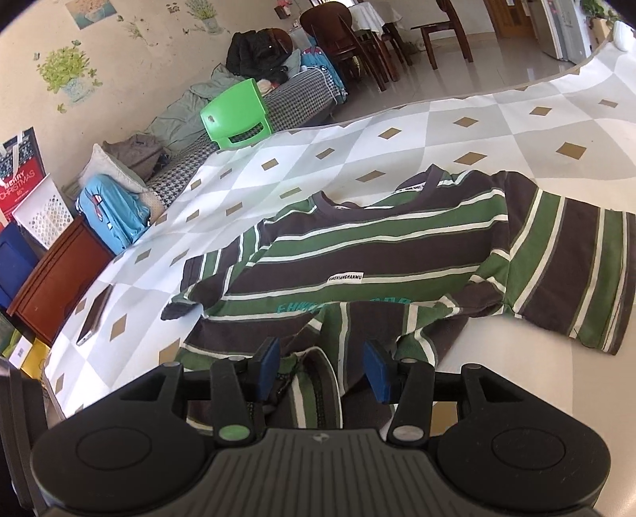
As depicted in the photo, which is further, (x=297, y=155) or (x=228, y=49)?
(x=228, y=49)

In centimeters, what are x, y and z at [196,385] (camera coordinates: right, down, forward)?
(-3.9, 3.5, 8.5)

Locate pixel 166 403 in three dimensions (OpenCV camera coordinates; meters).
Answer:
(-0.040, 0.033, 0.064)

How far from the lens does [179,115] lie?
1.381 meters

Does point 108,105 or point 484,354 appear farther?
point 108,105

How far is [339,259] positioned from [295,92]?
1524 mm

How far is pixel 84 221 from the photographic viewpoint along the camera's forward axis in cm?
86.1

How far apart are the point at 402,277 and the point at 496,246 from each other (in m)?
0.090

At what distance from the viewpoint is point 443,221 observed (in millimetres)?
278

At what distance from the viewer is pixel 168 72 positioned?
4.553 feet

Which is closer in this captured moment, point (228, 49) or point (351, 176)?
point (351, 176)

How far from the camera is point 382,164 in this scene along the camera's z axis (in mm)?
494

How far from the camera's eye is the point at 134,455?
0.043m

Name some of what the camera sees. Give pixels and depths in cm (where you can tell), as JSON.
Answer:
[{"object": "wooden cabinet", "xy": [51, 278]}, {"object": "green chair", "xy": [239, 115], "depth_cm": 91.5}, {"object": "blue bag", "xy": [111, 218], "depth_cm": 74.4}]

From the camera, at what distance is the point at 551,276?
185mm

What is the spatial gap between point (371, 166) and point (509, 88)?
46.8cm

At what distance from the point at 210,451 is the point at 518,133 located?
1.836 feet

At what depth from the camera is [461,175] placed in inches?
11.93
